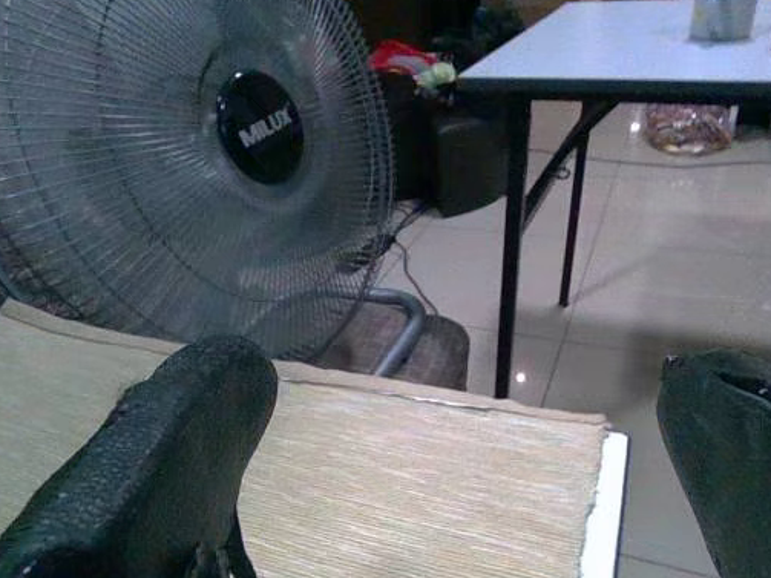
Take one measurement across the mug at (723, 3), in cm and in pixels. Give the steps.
True span ≈ 7.3 cm
Edges: (694, 0), (755, 8)
Span in pixels = √((755 − 694)² + (8 − 0)²) = 62 px
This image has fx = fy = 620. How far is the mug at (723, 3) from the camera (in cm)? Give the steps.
Distance from the camera = focal length × true span ÷ span in pixels = 620 × 7.3 ÷ 62 = 73.0 cm
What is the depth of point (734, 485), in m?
0.08
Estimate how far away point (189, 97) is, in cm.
45.7
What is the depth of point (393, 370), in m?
0.70
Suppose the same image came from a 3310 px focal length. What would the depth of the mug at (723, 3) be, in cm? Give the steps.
Distance from the camera = focal length × true span ÷ span in pixels = 3310 × 7.3 ÷ 62 = 389.7 cm
